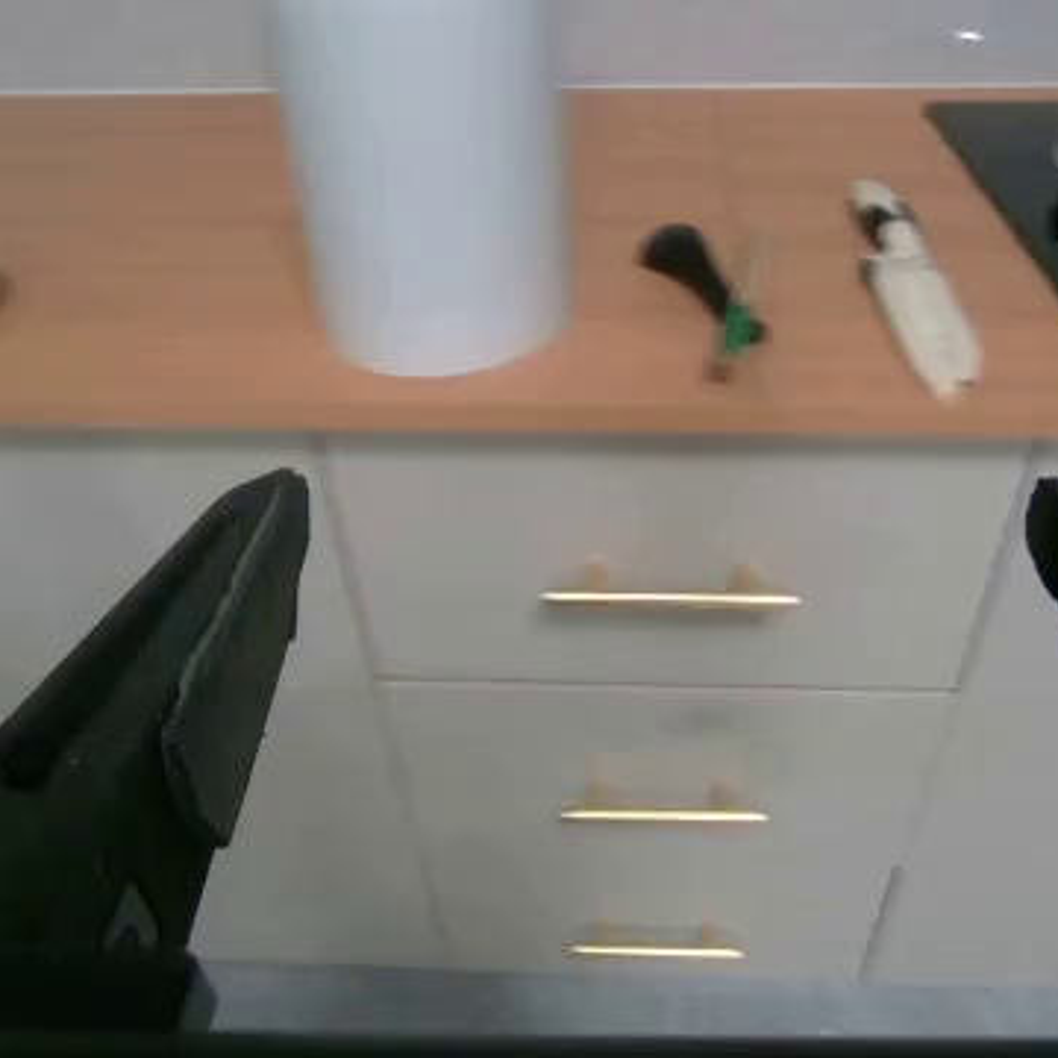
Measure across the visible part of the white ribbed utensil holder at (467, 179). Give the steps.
Physical span ≈ 13.2 cm
Edge pixels: (301, 193), (564, 171)
Span in the image = √((564 - 301)² + (193 - 171)²) = 264 px
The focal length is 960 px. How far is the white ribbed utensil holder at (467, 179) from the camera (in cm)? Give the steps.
Depth = focal length · physical span / span in the image = 960 · 13.2 / 264 = 48.0 cm
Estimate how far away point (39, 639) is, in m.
0.639
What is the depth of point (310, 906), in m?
0.865
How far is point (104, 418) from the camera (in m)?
0.489
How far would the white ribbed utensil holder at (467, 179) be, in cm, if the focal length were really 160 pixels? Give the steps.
Depth = focal length · physical span / span in the image = 160 · 13.2 / 264 = 8.0 cm
